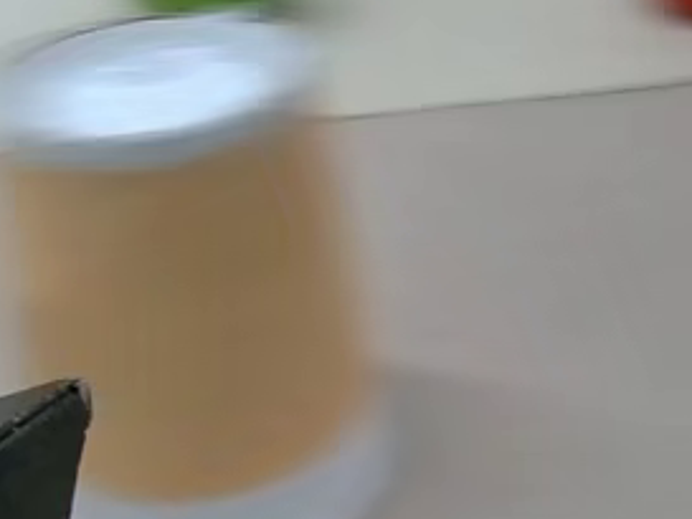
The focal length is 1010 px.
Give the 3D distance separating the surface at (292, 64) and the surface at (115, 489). 0.087 m
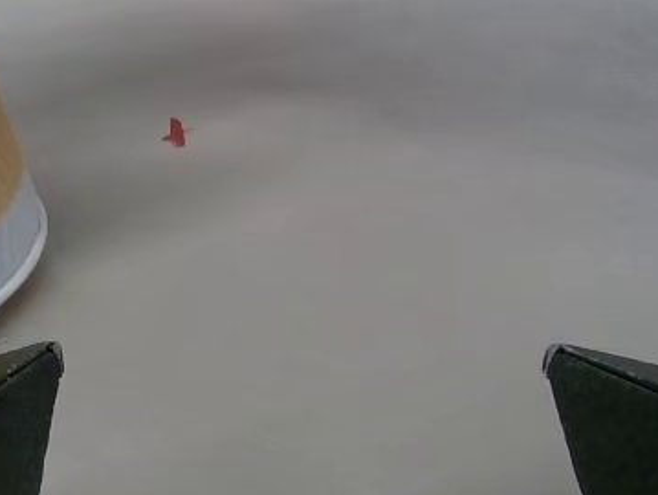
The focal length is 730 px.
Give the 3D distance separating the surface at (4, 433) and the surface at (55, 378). 0.025 m
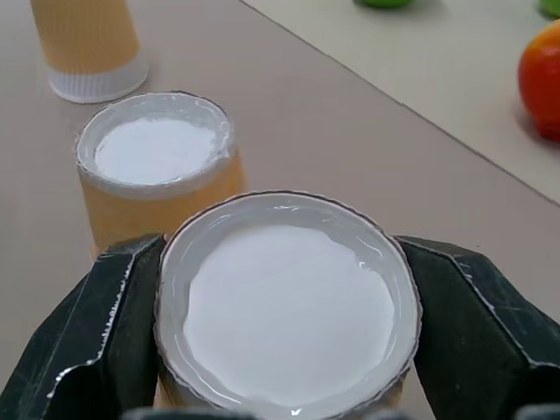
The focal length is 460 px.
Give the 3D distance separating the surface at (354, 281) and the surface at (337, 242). 0.010 m
